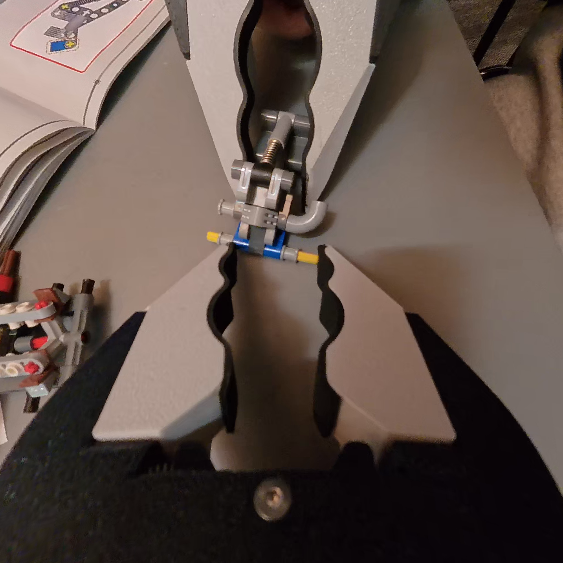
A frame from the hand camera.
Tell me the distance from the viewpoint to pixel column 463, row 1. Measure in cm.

115.4 cm

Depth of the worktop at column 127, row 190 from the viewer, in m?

0.171 m

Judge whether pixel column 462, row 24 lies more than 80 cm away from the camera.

yes

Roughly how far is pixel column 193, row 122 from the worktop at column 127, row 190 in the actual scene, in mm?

54 mm

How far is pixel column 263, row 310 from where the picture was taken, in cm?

14.9 cm

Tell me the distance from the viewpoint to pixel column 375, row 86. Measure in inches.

7.1 in

